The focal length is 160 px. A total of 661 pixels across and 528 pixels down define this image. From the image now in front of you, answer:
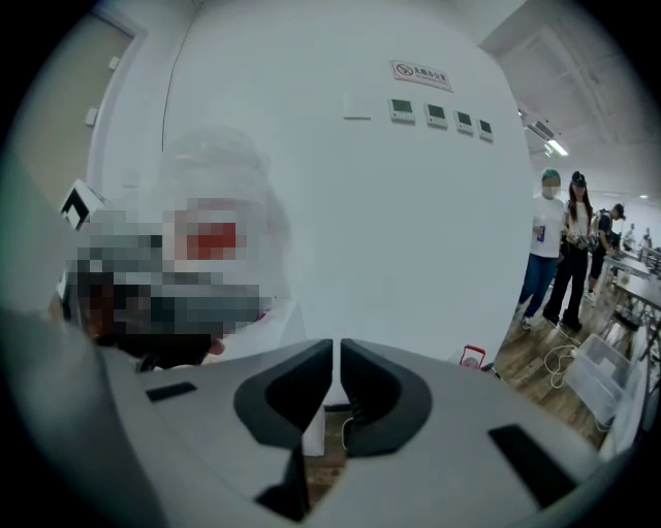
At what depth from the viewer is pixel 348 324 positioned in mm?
574

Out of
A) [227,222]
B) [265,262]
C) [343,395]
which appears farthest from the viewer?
[343,395]

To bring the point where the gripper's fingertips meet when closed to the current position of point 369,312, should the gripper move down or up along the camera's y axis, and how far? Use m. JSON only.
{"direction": "down", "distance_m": 0.135}

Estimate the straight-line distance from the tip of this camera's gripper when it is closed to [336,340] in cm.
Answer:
55.4

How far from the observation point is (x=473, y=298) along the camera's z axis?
1.811 feet

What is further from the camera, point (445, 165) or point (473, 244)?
point (473, 244)

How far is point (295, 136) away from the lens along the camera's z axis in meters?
0.40

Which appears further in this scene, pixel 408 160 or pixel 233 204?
pixel 408 160

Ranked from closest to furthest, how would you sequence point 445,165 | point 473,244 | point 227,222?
1. point 227,222
2. point 445,165
3. point 473,244

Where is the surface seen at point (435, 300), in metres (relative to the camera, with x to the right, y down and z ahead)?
(0.406, 0.151, 0.552)

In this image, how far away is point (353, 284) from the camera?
1.746 feet

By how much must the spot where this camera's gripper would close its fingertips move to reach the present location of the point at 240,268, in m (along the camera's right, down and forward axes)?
(-0.198, -0.041, 0.202)

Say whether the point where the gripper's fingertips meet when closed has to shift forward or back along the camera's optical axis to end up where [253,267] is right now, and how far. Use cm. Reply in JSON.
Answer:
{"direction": "forward", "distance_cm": 22.6}

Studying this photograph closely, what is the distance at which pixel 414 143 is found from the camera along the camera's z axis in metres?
0.41

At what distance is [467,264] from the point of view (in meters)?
0.51

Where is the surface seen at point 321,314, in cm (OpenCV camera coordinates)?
(-4.6, 19.0, 56.1)

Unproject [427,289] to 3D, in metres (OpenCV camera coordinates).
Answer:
(0.355, 0.100, 0.539)

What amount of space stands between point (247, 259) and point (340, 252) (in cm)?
28.3

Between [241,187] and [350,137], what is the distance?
1.197ft

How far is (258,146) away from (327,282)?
51.2cm

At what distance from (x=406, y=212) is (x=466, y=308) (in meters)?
0.53

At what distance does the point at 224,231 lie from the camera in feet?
0.87

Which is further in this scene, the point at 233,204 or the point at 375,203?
the point at 375,203

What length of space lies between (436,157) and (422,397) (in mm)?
641

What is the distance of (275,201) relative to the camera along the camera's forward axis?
45.8 cm

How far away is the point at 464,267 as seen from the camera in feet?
1.70
